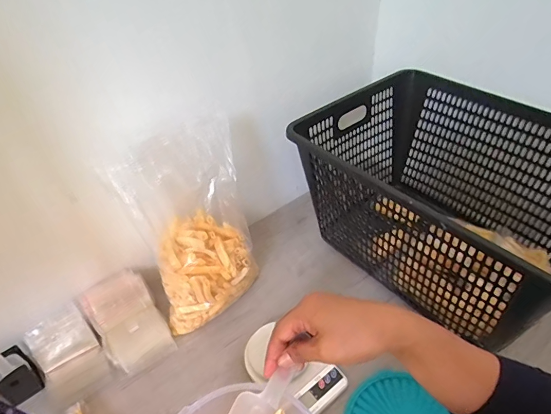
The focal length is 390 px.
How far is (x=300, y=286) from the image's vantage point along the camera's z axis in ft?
2.866

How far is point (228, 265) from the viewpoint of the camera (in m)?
0.747

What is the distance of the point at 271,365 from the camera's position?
373mm

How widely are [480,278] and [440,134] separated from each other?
0.490 m

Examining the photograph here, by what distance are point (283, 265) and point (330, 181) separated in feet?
0.875

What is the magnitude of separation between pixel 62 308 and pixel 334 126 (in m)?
0.683

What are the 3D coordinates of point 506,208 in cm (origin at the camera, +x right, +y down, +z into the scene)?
(54.3, 0.4, 91.2)

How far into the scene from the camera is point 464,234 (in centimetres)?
54.1

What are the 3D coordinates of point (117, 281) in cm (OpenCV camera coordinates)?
(-33.6, 15.9, 82.2)

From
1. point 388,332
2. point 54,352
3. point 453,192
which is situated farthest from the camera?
point 453,192

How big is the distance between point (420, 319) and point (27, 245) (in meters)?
0.674

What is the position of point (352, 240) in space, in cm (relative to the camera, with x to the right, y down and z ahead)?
(16.4, 7.1, 82.1)

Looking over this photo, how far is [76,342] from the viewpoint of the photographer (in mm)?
751

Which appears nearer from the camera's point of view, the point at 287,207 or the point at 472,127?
the point at 472,127

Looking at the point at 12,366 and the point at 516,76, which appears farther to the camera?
the point at 516,76

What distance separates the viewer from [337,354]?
335mm

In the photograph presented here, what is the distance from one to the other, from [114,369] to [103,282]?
18.5 cm

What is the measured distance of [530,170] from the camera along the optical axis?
851mm

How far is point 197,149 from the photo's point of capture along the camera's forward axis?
709 millimetres

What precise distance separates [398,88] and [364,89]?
3.79 inches

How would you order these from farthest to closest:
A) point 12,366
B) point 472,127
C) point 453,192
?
point 453,192
point 472,127
point 12,366

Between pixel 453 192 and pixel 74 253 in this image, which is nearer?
pixel 74 253

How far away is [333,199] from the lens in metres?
0.786
